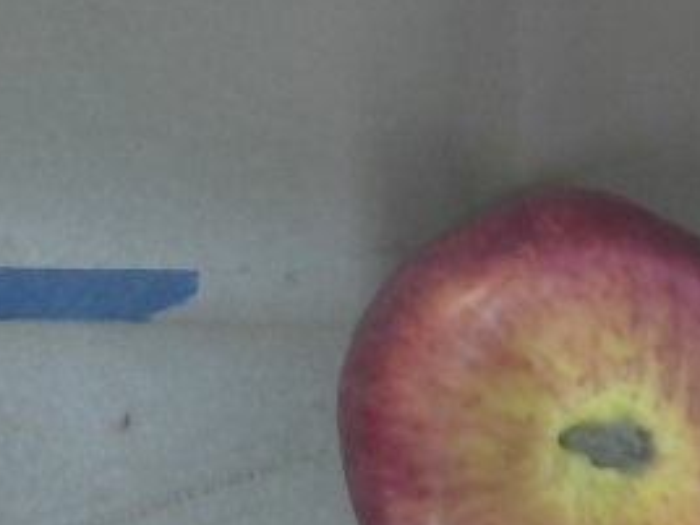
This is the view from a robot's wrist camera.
1. Camera distance of the red apple at pixel (x=586, y=440)?
(a) 9.4 inches
(b) 6.6 inches
(c) 13.2 inches
b
2. Camera distance of the point at (x=165, y=416)?
(a) 3.3 inches
(b) 5.5 inches
(c) 15.4 inches
(d) 9.2 inches
d
3. Camera distance of the point at (x=63, y=338)?
(a) 5.5 inches
(b) 9.2 inches
(c) 26.0 inches
(d) 15.5 inches
b
4. Camera distance of the point at (x=225, y=163)?
(a) 18.8 inches
(b) 8.9 inches
(c) 4.3 inches
b
5. Camera distance of the point at (x=528, y=113)?
(a) 8.7 inches
(b) 4.2 inches
a
6. Camera distance of the point at (x=293, y=74)?
(a) 4.2 inches
(b) 8.8 inches
b
7. Determine whether the point at (x=131, y=484) is located at a distance greater than 4 inches from the camera.
(a) No
(b) Yes
b
